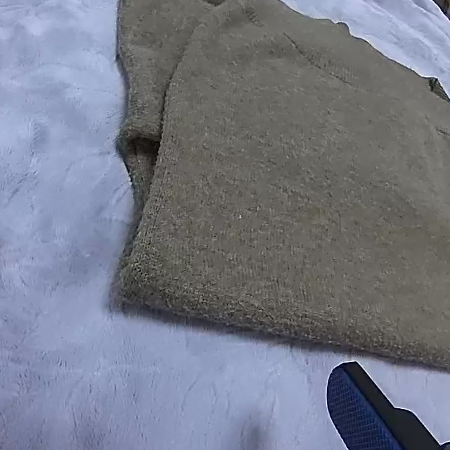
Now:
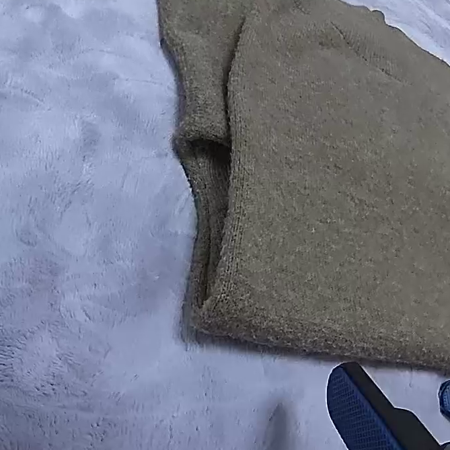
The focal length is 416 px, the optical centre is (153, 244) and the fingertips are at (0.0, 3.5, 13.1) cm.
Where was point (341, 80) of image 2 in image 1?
[287, 86]
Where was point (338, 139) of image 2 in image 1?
[274, 138]
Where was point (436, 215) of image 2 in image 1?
[381, 209]
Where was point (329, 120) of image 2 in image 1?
[267, 121]
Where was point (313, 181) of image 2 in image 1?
[244, 175]
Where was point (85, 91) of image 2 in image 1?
[40, 98]
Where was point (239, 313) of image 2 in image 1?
[151, 281]
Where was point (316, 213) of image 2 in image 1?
[244, 202]
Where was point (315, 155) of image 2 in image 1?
[248, 151]
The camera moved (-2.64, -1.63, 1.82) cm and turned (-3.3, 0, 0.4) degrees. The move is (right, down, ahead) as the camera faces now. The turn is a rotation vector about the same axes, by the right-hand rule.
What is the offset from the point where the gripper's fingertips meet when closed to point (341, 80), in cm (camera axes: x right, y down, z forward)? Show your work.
In image 1: (287, 86)
Lens distortion: too large to triangulate
Depth by eye ≈ 21.0 cm
Right of the camera ≈ 10.9 cm
Down from the camera ≈ -9.5 cm
Offset = (right, down, depth) − fingertips = (10.9, -9.5, 21.0) − (0.0, 3.5, 13.1) = (10.9, -13.0, 7.9) cm
Between the fingers? no
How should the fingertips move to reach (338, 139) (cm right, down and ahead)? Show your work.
In image 1: (274, 138)
Lens distortion: too large to triangulate
Depth by eye ≈ 18.6 cm
Right of the camera ≈ 9.1 cm
Down from the camera ≈ -5.2 cm
Offset = (right, down, depth) − fingertips = (9.1, -5.2, 18.6) − (0.0, 3.5, 13.1) = (9.1, -8.7, 5.5) cm
Between the fingers? no
